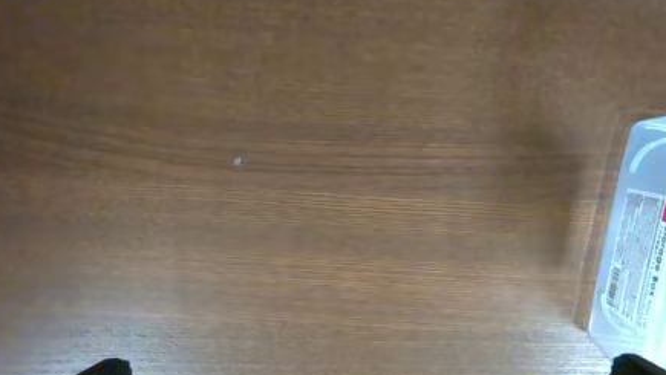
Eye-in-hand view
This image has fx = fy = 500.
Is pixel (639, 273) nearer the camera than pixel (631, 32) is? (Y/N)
Y
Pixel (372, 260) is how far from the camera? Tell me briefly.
I'd estimate 353 mm.
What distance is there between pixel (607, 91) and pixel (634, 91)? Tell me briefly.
20 mm
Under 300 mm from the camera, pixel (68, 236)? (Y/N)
N
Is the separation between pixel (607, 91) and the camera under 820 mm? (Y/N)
Y
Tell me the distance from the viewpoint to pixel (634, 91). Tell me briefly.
Looks like 330 mm.
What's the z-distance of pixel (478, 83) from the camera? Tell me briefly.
Estimated at 337 mm.
